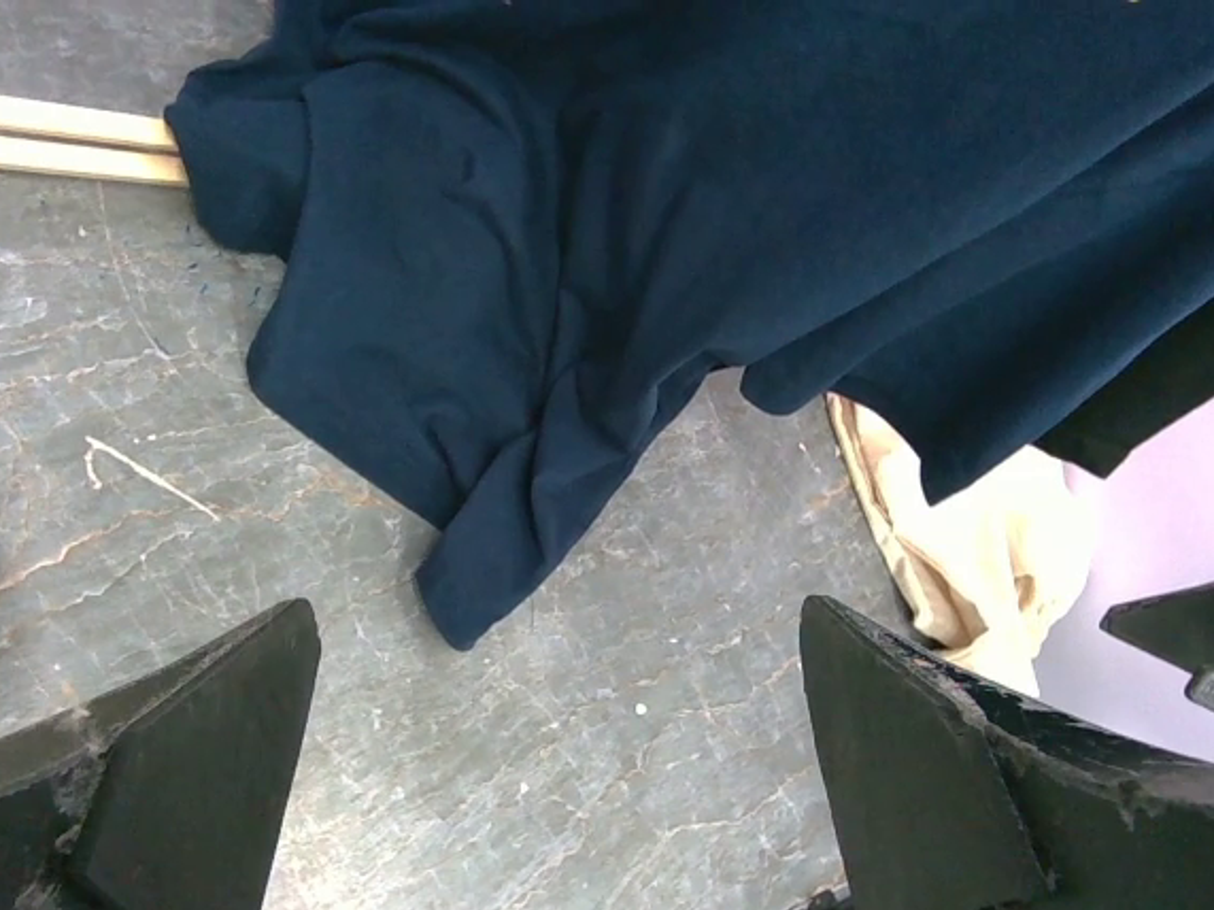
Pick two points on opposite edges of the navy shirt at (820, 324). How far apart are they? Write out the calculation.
Actual size ≈ 41.4 cm
Edges: (264, 324), (1172, 324)
Size in pixels = 1172 - 264 = 908 px
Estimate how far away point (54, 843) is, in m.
0.07
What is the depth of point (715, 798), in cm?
53.6
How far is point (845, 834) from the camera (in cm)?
12.5
